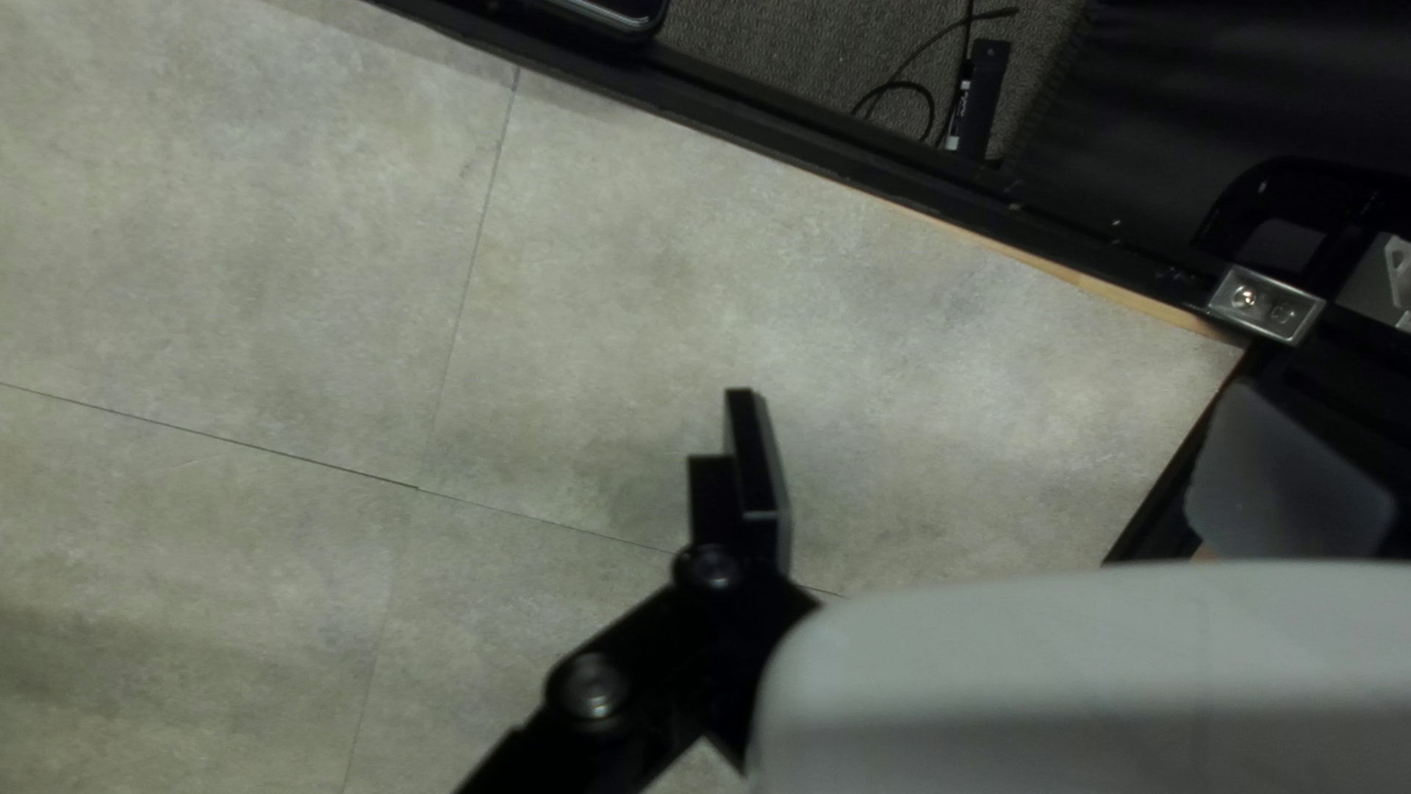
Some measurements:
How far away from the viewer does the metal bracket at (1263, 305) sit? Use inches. Looks like 11.9 in.
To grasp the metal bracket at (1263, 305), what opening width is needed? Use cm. Probably around 2.1 cm.
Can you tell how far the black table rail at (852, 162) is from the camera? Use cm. Its depth is about 27.7 cm.
